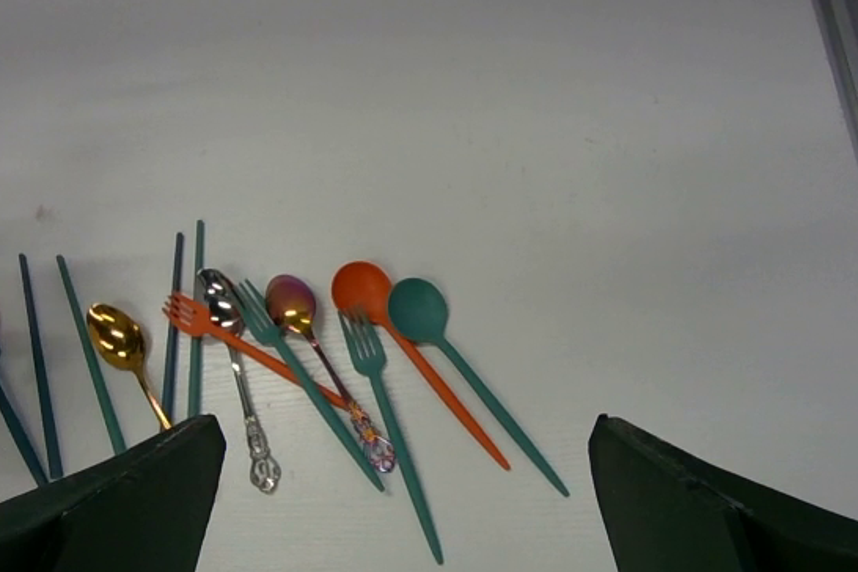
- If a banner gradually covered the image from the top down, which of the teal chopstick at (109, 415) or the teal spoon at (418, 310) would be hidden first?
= the teal spoon
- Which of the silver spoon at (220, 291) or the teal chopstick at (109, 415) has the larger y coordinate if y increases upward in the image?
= the silver spoon
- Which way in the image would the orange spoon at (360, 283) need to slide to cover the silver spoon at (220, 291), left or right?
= left
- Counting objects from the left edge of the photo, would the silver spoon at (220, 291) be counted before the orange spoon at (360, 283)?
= yes
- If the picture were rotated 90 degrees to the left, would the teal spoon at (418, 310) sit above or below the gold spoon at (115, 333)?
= above
